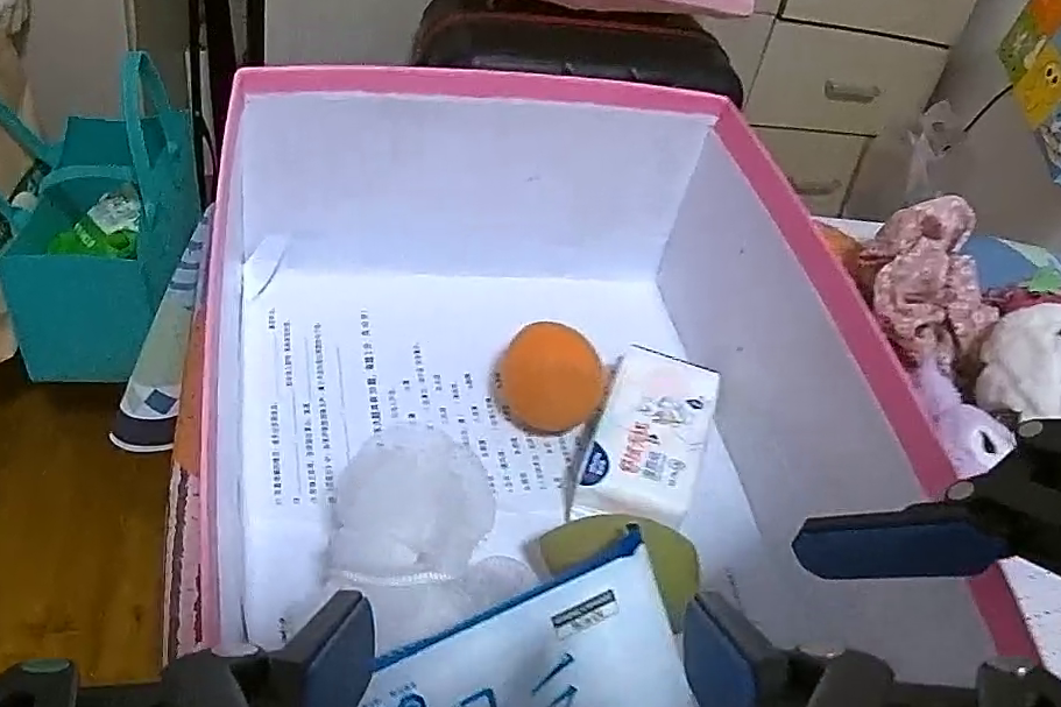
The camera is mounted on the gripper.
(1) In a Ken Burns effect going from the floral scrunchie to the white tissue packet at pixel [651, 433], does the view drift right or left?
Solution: Left
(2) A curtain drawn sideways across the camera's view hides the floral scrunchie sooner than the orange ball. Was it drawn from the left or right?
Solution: Right
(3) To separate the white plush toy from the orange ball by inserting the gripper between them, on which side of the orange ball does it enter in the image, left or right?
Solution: Right
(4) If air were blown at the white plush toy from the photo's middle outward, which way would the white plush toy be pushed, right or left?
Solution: Right
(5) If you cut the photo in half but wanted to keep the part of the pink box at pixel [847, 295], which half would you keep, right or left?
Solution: Right
